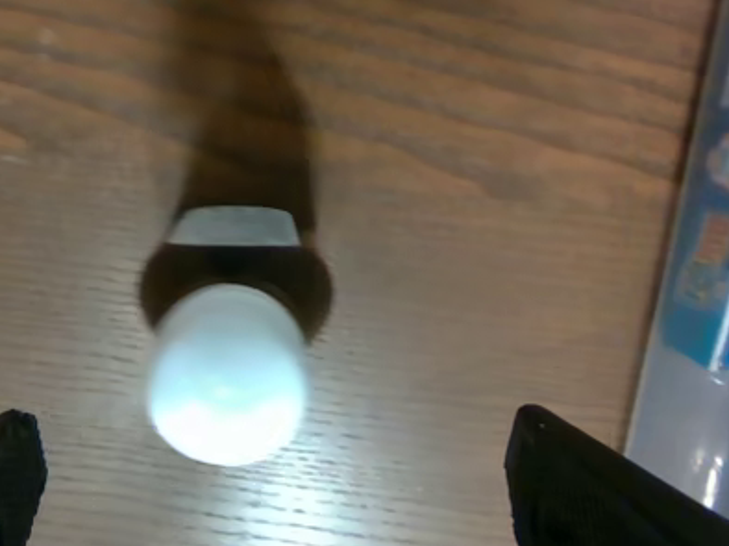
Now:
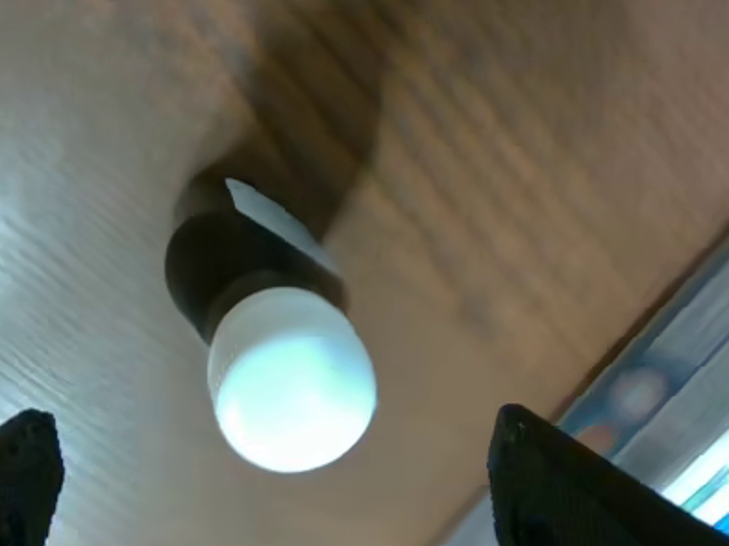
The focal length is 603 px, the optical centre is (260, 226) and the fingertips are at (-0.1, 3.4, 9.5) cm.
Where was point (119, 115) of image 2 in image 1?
[82, 215]
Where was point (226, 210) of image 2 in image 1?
[166, 247]
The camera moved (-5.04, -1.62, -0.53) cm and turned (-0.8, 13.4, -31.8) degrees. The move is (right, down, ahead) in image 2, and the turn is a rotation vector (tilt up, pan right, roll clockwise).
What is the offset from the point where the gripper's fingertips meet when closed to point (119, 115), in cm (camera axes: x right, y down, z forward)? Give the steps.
In image 1: (82, 215)
Lens distortion: small
Corrected for the turn = (82, 215) rotated by (0.8, -13.4, 31.8) degrees = (-39, 63)
Shift in x = -39 - 119 = -158 px
Pixels from centre = -39 - 260 = -299 px
Depth = (focal length * move right - pixels from centre * move ahead) / shift = (603 * (-5.04) - (-299) * (-0.53)) / (-158) = (-3039.12 - 158.47) / (-158) = -3197.59 / (-158) = 20.2 cm
Right of the camera = (x - centre x) * depth / focal length = (119 - 260) * 20.2 / 603 = -4.7 cm
Down from the camera = (y - centre y) * depth / focal length = (115 - 226) * 20.2 / 603 = -3.7 cm
Offset = (right, down, depth) - fingertips = (-4.7, -3.7, 20.2) - (-0.1, 3.4, 9.5) = (-4.6, -7.1, 10.7) cm
Would closing now pinch that exact spot? no
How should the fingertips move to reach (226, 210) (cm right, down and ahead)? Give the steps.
In image 1: (166, 247)
Lens distortion: small
Corrected for the turn = (166, 247) rotated by (0.8, -13.4, 31.8) degrees = (26, 144)
Shift in x = 26 - 226 = -200 px
Pixels from centre = 26 - 260 = -234 px
Depth = (focal length * move right - pixels from centre * move ahead) / shift = (603 * (-5.04) - (-234) * (-0.53)) / (-200) = (-3039.12 - 124.02) / (-200) = -3163.14 / (-200) = 15.8 cm
Right of the camera = (x - centre x) * depth / focal length = (226 - 260) * 15.8 / 603 = -0.9 cm
Down from the camera = (y - centre y) * depth / focal length = (210 - 226) * 15.8 / 603 = -0.4 cm
Offset = (right, down, depth) - fingertips = (-0.9, -0.4, 15.8) - (-0.1, 3.4, 9.5) = (-0.8, -3.8, 6.3) cm
Would closing now pinch that exact spot? no
